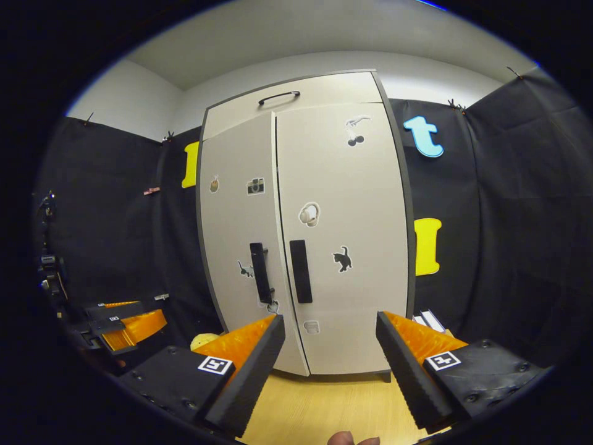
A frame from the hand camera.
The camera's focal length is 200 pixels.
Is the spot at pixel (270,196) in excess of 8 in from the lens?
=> Yep.
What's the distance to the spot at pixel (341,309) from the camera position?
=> It's 0.404 m away.
